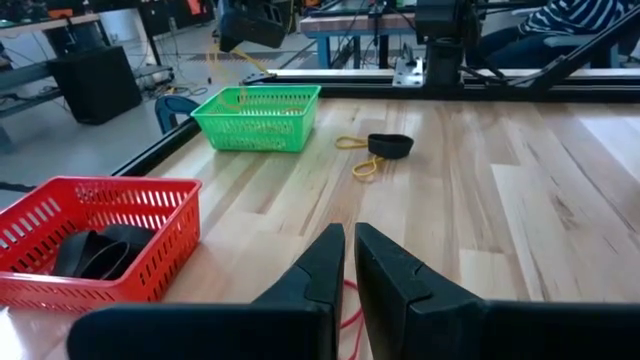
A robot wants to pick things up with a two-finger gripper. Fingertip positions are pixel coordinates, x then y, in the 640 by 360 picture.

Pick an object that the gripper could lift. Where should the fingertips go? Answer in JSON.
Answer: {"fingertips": [[360, 148], [420, 153]]}

